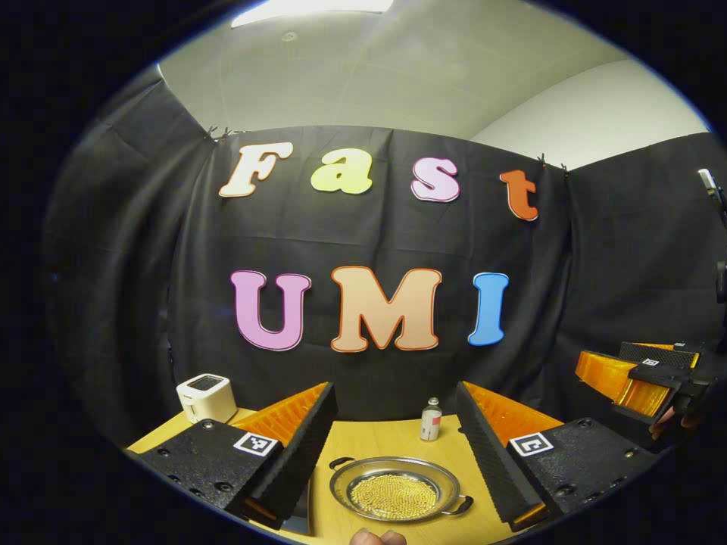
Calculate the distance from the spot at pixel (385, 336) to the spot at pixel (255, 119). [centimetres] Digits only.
259.4

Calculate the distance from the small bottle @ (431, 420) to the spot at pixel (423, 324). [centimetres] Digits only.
35.1

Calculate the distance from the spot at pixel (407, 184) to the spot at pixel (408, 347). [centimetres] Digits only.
65.4

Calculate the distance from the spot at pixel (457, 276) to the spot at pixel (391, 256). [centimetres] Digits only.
24.1

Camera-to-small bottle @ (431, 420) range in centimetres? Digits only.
55.0

